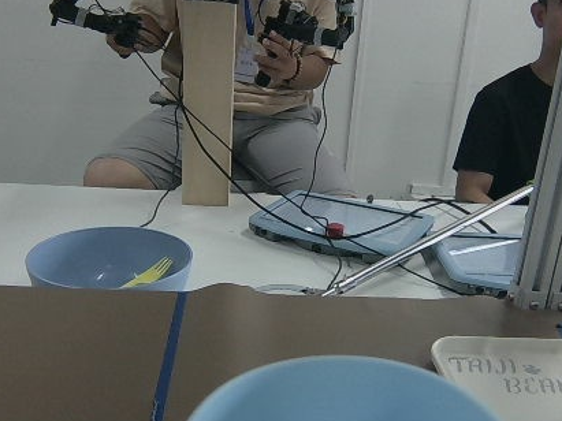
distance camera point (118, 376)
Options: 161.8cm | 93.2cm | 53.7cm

53.7cm

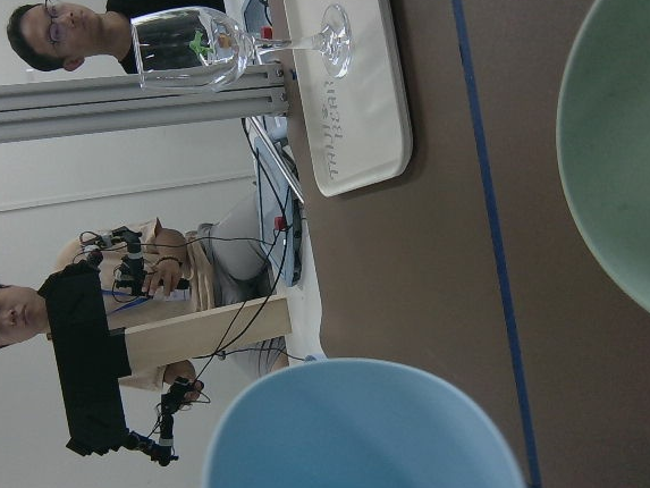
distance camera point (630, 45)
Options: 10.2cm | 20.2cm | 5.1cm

20.2cm

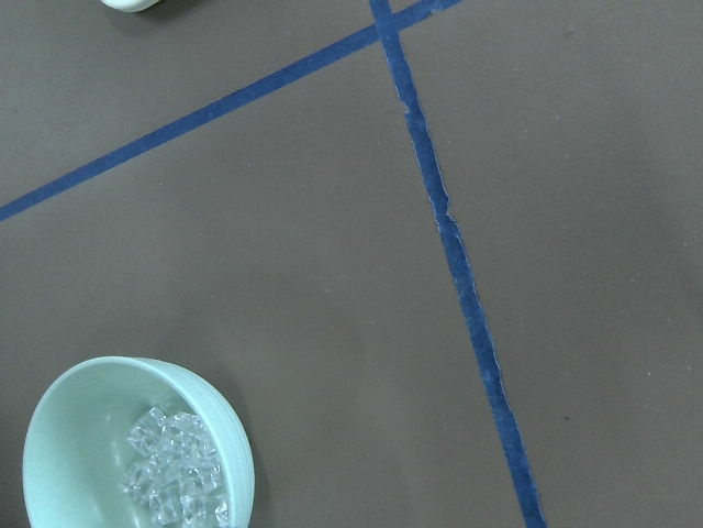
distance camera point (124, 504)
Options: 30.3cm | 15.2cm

30.3cm

